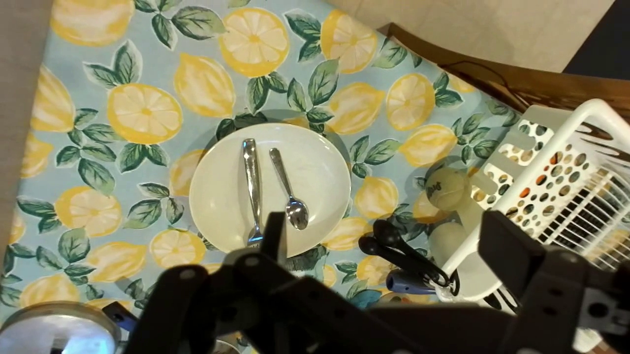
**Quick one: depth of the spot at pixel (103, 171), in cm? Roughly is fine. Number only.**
44

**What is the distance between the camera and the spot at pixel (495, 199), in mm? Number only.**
528

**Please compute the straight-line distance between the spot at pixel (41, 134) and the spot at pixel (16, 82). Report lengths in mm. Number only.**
814

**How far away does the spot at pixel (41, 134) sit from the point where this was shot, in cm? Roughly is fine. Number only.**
40

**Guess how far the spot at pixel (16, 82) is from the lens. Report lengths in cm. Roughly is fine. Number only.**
99

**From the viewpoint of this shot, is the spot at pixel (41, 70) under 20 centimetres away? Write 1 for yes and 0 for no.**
0

